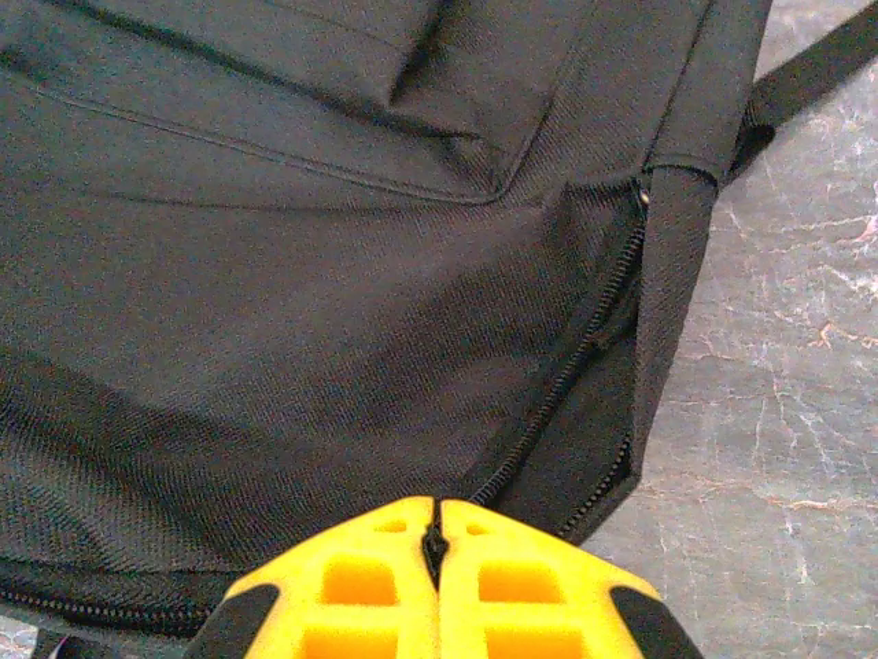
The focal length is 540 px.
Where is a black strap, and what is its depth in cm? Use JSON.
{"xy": [827, 62], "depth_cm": 26.4}
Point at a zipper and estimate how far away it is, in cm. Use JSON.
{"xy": [526, 442], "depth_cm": 14.8}
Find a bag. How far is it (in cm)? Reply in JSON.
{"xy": [349, 257], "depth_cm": 17.6}
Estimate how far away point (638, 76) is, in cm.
17.0
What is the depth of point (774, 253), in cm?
23.3
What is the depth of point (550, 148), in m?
0.174
